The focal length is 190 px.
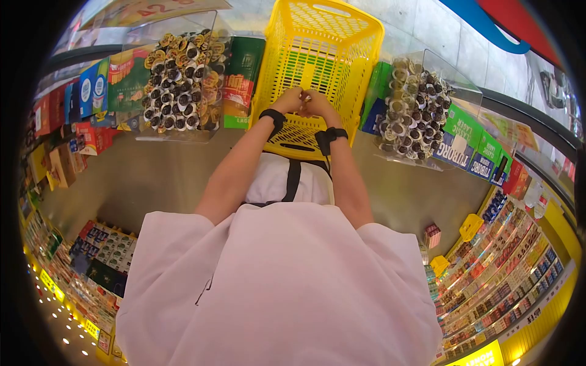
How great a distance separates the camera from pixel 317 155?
22.30 inches

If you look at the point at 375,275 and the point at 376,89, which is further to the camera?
the point at 376,89

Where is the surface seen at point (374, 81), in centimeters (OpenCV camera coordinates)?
(19.4, -29.7, 42.4)

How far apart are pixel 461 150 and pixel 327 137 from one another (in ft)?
1.842

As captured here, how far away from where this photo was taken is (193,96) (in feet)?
1.098

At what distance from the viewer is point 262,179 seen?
1.300ft

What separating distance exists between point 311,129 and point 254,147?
394 millimetres

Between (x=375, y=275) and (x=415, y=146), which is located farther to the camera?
(x=415, y=146)

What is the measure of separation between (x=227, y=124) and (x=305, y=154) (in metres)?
0.718

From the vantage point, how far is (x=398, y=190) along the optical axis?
6.883 ft

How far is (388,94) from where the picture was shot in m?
0.414

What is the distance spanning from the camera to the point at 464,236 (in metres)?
1.970

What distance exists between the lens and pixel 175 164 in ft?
4.965

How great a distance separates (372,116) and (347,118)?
0.311 feet

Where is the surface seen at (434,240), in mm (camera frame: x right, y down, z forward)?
(1639, 633, 1878)

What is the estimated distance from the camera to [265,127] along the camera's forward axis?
39.2cm

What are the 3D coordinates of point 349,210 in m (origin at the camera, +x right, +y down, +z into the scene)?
(0.097, 0.042, 0.389)

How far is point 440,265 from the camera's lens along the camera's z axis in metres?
2.281

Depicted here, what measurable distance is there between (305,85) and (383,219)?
2091 mm

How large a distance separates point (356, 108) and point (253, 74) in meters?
0.300
